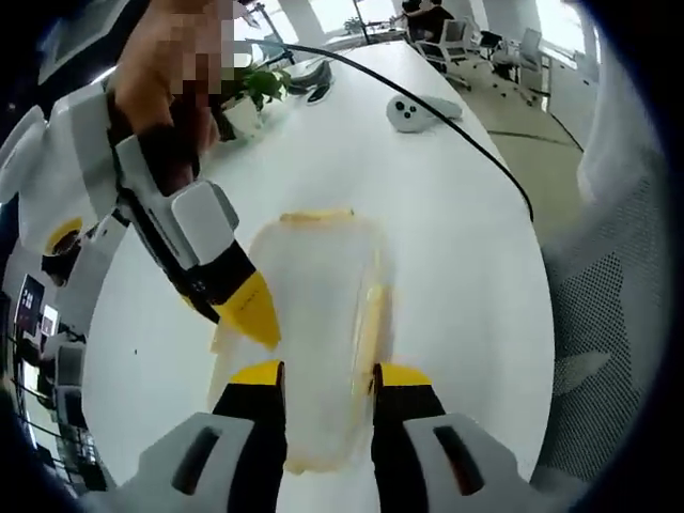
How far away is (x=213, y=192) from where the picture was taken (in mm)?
75

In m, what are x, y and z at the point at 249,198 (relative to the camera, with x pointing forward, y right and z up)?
(0.351, -0.148, 0.102)

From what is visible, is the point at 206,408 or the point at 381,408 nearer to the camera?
the point at 381,408

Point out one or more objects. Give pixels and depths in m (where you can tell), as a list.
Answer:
- white desk (449,246): 0.203 m
- clear container (315,321)
- yellow latch (366,321): 0.195 m

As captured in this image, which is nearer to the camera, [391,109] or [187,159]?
[187,159]

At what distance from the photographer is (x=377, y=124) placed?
1.141ft

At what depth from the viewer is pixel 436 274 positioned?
0.194 metres

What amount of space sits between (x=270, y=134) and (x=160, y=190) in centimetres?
50.0

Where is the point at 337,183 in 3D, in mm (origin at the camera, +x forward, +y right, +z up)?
(296, -1, 103)

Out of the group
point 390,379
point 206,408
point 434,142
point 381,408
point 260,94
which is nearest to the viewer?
point 381,408

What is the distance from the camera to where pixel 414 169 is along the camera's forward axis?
0.267 metres

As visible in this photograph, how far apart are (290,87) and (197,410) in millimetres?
837

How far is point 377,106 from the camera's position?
1.277 ft

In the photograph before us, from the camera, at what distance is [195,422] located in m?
0.045

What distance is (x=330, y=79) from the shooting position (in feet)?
1.802

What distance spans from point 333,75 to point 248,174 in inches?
23.05

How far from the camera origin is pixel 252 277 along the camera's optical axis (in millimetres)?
99

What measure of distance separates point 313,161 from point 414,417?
0.357 meters
